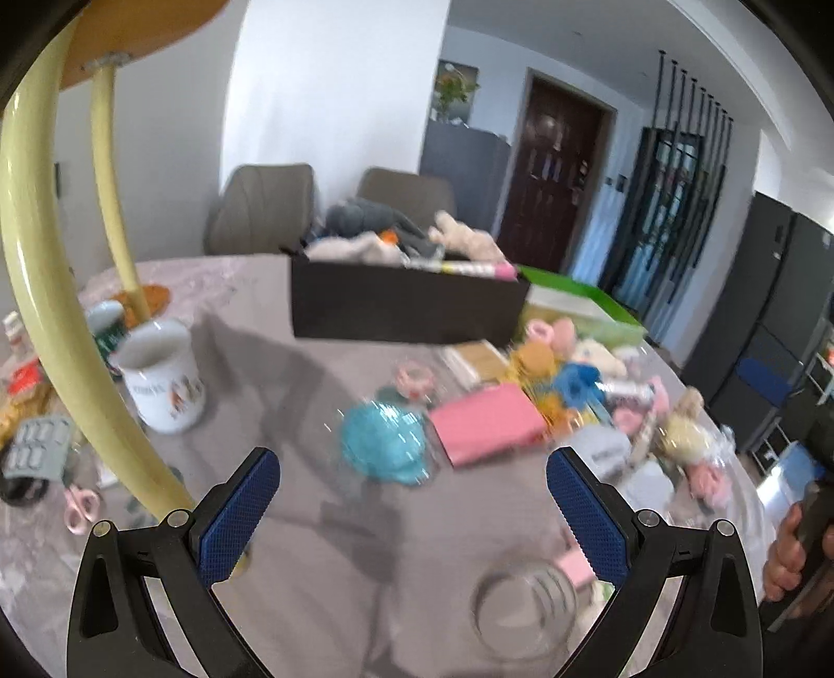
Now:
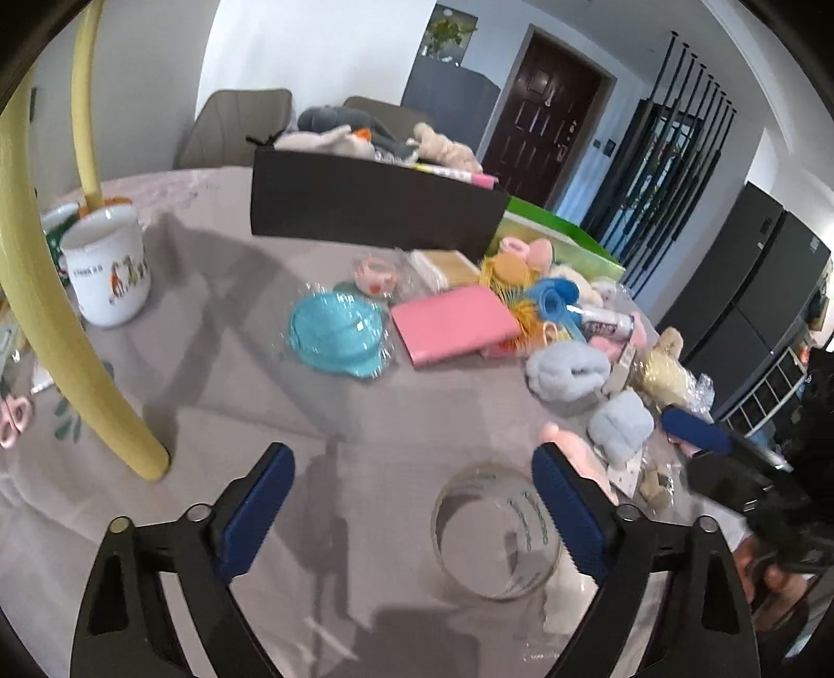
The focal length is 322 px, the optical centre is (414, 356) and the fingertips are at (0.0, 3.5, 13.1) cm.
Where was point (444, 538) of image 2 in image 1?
[482, 616]
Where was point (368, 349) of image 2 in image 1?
[412, 458]
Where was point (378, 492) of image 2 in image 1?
[424, 584]
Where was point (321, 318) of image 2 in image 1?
[369, 431]
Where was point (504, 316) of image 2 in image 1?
[531, 414]
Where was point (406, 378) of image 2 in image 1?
[448, 480]
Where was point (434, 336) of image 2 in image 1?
[470, 438]
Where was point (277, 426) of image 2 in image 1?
[335, 531]
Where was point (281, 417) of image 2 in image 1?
[340, 523]
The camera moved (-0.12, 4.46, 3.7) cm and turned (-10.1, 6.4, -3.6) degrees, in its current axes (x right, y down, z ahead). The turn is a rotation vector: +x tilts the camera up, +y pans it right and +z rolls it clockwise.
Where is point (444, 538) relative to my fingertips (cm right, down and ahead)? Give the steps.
Match in image 1: (482, 616)
Lens distortion: too large to triangulate
Depth ≈ 17.4 cm
Right of the camera ≈ 1.9 cm
Down from the camera ≈ 11.1 cm
From the fingertips = (right, down, depth) - fingertips = (1.9, 11.1, 17.4) - (0.0, 3.5, 13.1) = (1.9, 7.6, 4.3) cm
Between the fingers? no
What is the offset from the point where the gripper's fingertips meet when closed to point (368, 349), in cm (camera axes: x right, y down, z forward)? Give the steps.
Match in image 1: (412, 458)
Lens distortion: too large to triangulate
Depth ≈ 24.0 cm
Right of the camera = (x - centre x) * depth / focal length = (368 - 414) * 24.0 / 322 = -3.4 cm
Down from the camera = (y - centre y) * depth / focal length = (349 - 356) * 24.0 / 322 = -0.5 cm
From the fingertips = (right, down, depth) - fingertips = (-3.4, -0.5, 24.0) - (0.0, 3.5, 13.1) = (-3.4, -4.0, 10.9) cm
Between the fingers? no
